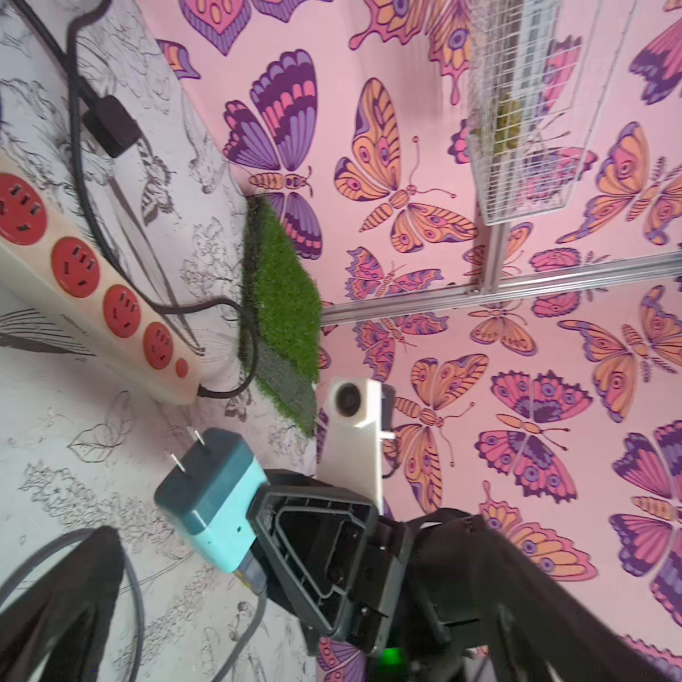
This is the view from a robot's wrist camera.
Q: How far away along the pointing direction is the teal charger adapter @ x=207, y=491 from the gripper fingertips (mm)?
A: 50 mm
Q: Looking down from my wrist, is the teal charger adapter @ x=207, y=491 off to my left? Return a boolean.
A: True
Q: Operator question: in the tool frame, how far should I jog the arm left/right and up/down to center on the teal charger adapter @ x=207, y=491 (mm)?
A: 39 mm to the left, 36 mm down
